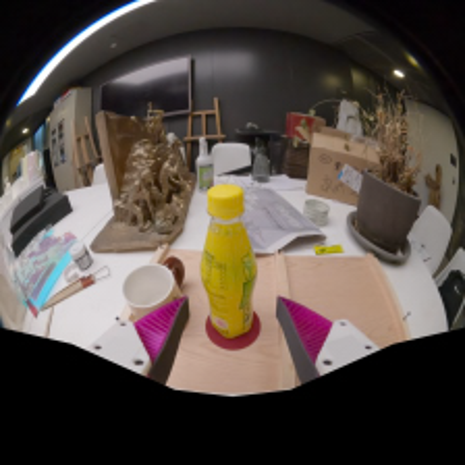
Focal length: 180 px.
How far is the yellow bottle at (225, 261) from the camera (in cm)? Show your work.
Real size: about 5.1 cm
Opposite edges: (202, 261), (254, 261)
Apparent size = 254 - 202 = 52 px
Depth = focal length * real size / apparent size = 180 * 5.1 / 52 = 17.7 cm
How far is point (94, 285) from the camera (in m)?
0.324
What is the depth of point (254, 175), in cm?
83.7
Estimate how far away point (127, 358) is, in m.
0.062
